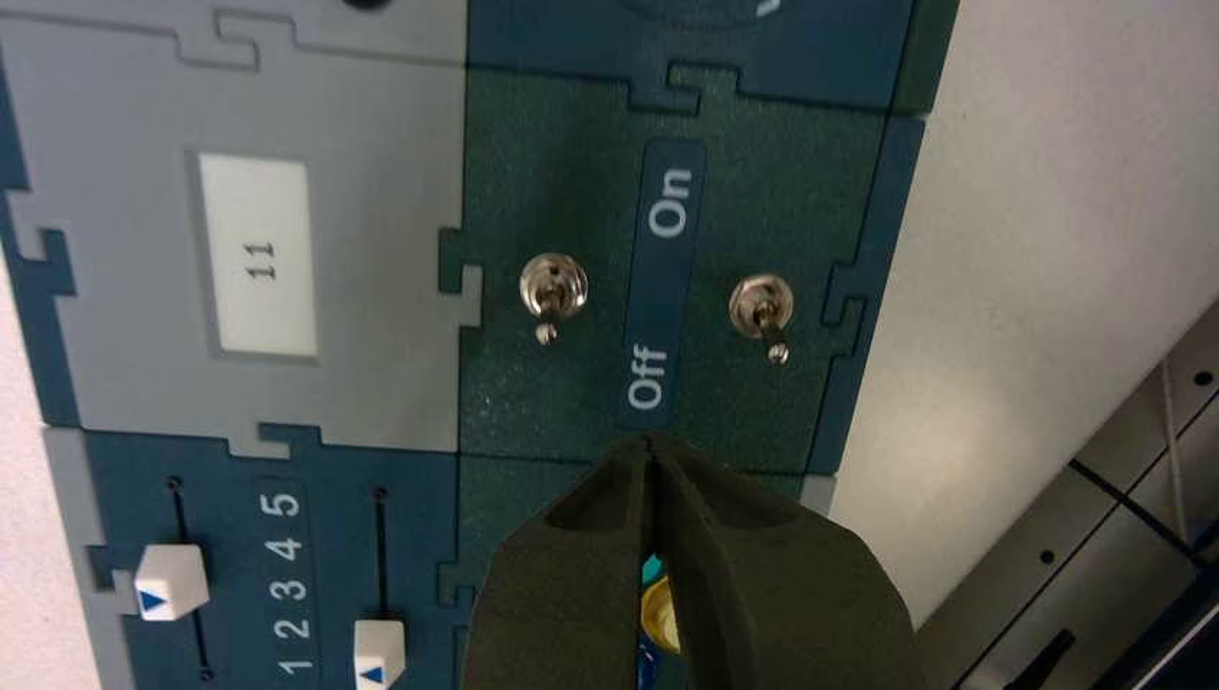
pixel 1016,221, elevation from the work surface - 0.0 in.
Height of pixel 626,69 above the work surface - 3.5 in.
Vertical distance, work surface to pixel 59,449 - 3.5 in.
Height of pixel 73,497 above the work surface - 3.5 in.
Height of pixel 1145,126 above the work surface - 0.0 in.
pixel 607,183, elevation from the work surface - 3.5 in.
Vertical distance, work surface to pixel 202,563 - 3.7 in.
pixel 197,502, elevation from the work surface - 3.5 in.
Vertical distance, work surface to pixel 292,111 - 3.4 in.
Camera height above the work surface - 9.6 in.
